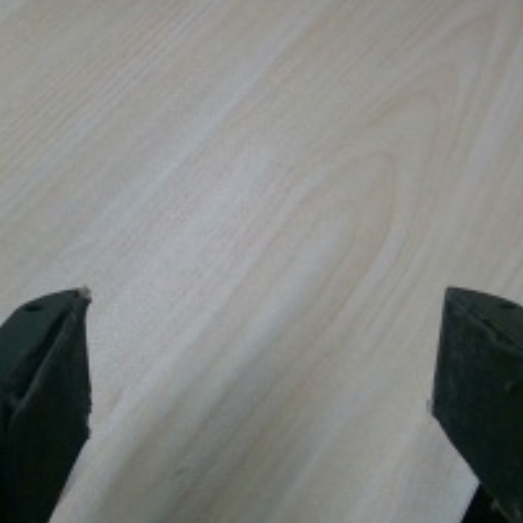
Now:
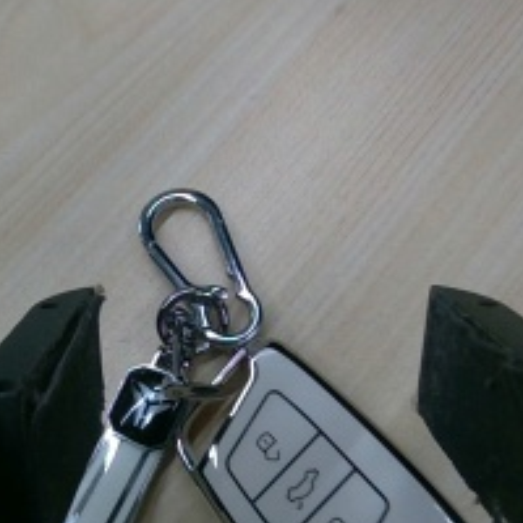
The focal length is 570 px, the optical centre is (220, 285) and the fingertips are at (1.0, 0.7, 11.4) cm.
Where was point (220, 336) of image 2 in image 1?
out of view
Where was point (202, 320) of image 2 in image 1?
out of view
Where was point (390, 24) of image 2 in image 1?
[59, 26]
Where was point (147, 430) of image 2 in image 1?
out of view
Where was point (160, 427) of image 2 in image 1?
out of view
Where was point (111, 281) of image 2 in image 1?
out of view
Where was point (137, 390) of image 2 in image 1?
out of view
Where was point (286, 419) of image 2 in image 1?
out of view
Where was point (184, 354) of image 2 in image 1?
out of view
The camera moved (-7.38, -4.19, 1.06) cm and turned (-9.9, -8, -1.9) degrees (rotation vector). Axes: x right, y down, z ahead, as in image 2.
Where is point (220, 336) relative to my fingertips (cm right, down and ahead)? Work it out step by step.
In image 1: out of view, so can't triangulate
Depth ≈ 13.8 cm
Right of the camera = (x − centre x) × depth ÷ focal length = (220 − 220) × 13.8 ÷ 570 = 0.0 cm
Down from the camera = (y − centre y) × depth ÷ focal length = (336 − 285) × 13.8 ÷ 570 = 1.2 cm
From the fingertips = (right, down, depth) − fingertips = (0.0, 1.2, 13.8) − (1.0, 0.7, 11.4) = (-1.0, 0.5, 2.4) cm
Between the fingers? no
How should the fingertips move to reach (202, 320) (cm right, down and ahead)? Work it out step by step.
In image 1: out of view, so can't triangulate
Depth ≈ 13.9 cm
Right of the camera = (x − centre x) × depth ÷ focal length = (202 − 220) × 13.9 ÷ 570 = -0.4 cm
Down from the camera = (y − centre y) × depth ÷ focal length = (320 − 285) × 13.9 ÷ 570 = 0.9 cm
From the fingertips = (right, down, depth) − fingertips = (-0.4, 0.9, 13.9) − (1.0, 0.7, 11.4) = (-1.4, 0.2, 2.5) cm
Between the fingers? no
